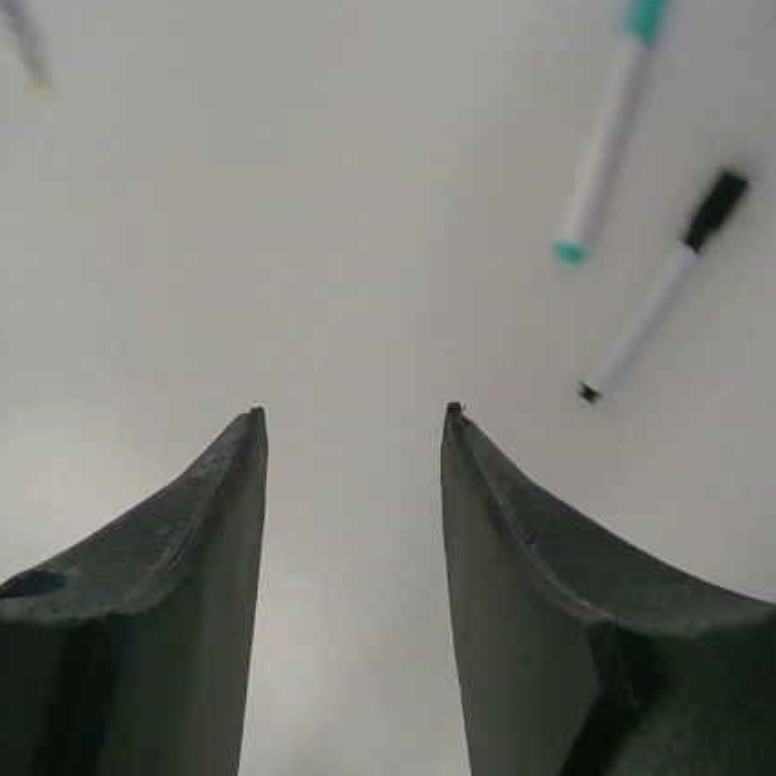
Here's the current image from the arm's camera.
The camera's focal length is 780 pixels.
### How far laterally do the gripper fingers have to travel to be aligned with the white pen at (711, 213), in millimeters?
Right: 138 millimeters

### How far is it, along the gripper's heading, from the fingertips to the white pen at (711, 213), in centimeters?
About 14.9 centimeters

